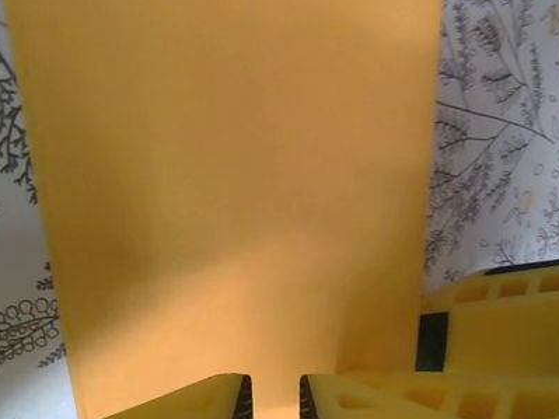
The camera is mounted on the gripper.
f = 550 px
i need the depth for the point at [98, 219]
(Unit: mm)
97 millimetres.
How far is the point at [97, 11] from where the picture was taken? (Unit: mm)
88 millimetres.
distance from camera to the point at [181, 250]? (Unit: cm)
11.0 centimetres.
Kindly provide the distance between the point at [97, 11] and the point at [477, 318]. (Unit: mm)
123 millimetres.
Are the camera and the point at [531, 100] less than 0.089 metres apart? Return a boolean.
False
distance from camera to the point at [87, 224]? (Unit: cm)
9.6 centimetres.
